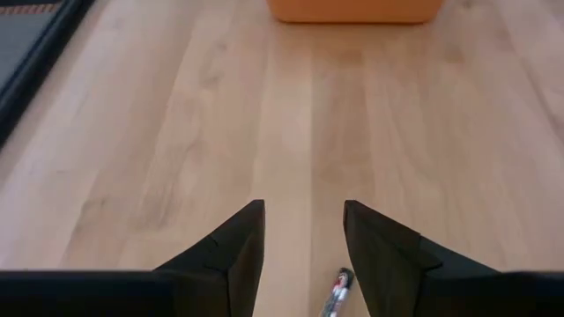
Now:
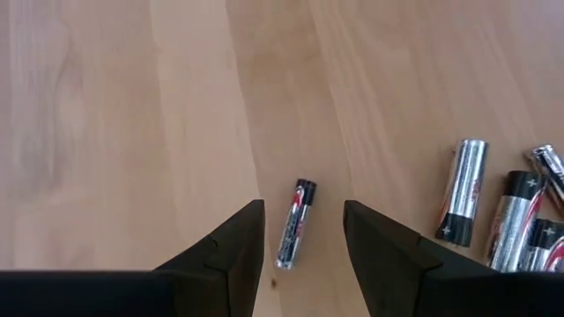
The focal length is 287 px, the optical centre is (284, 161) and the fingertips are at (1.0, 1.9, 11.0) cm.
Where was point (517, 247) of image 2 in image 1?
out of view
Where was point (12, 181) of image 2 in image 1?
[133, 216]
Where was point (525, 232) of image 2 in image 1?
out of view
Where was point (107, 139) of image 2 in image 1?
[207, 203]
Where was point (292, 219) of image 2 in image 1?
[332, 298]
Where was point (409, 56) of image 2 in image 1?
[439, 194]
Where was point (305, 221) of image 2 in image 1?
[342, 301]
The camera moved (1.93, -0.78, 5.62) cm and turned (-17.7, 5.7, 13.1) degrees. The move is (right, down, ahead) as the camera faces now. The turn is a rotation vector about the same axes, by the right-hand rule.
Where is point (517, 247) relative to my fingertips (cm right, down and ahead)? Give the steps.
In image 1: out of view, so can't triangulate
Depth ≈ 12.0 cm
Right of the camera ≈ 9.9 cm
Down from the camera ≈ 3.7 cm
Offset = (right, down, depth) − fingertips = (9.9, 3.7, 12.0) − (1.0, 1.9, 11.0) = (8.9, 1.8, 1.0) cm
Would closing now pinch that exact spot? no
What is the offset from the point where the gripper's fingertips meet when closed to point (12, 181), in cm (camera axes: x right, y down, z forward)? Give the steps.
In image 1: (133, 216)
Lens distortion: small
Corrected for the turn = (133, 216) rotated by (17.7, -5.7, -13.1) degrees = (107, 165)
Disparity in x = 107 − 12 = 95 px
Pixels from centre = 107 − 284 = -177 px
Depth = (focal length × move right − pixels from centre × move ahead) / disparity = (287 × 1.93 − (-177) × 5.62) / 95 = (553.91 − (-994.74)) / 95 = 1548.65 / 95 = 16.3 cm
Right of the camera ≈ -15.7 cm
Down from the camera ≈ 1.2 cm
Offset = (right, down, depth) − fingertips = (-15.7, 1.2, 16.3) − (1.0, 1.9, 11.0) = (-16.7, -0.7, 5.3) cm
Would closing now pinch that exact spot? no
